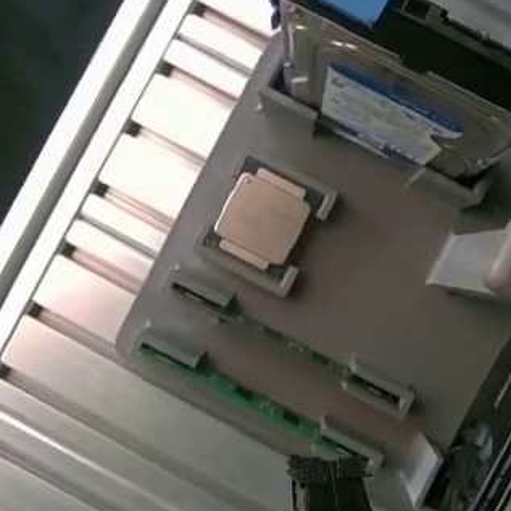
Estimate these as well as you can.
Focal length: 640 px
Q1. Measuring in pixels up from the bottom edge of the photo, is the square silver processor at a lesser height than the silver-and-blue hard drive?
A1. Yes.

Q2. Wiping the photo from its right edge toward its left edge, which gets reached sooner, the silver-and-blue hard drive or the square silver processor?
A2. The silver-and-blue hard drive.

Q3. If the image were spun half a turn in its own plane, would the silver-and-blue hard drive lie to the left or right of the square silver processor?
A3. Left.

